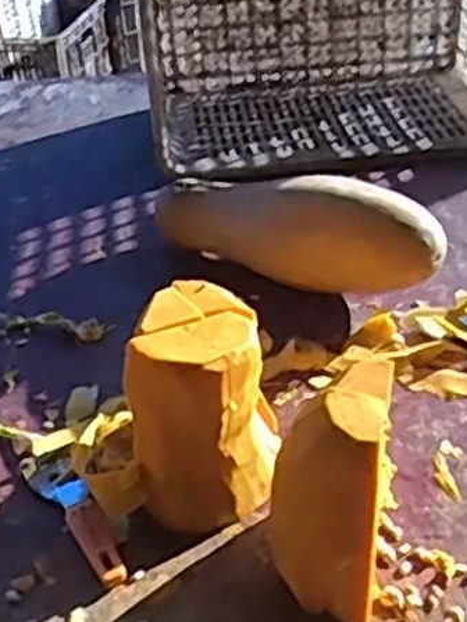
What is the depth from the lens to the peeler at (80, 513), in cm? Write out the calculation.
Edges: (29, 456), (124, 582)
Physical span across the view: about 13.0 cm
Span in the image = sqrt((124 - 29)^2 + (582 - 456)^2) = 158 px
Focal length: about 840 px
Depth = focal length * physical span / span in the image = 840 * 13.0 / 158 = 69.1 cm
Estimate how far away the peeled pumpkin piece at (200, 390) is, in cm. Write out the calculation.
Edges: (174, 280), (222, 527)
Physical span across the view: about 20.3 cm
Span in the image = sqrt((222 - 174)^2 + (527 - 280)^2) = 252 px
Depth = focal length * physical span / span in the image = 840 * 20.3 / 252 = 67.7 cm
